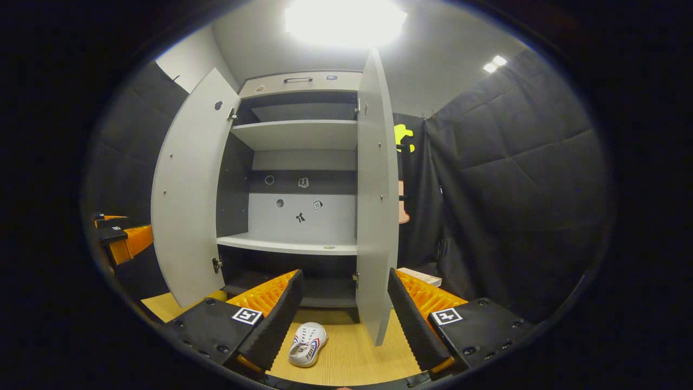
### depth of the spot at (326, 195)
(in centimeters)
Estimated at 75.7 centimeters.

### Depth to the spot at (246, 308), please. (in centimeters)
Depth: 6.5 centimeters.

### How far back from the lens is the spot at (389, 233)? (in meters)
It's roughly 0.214 meters from the lens.

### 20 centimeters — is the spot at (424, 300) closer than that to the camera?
yes

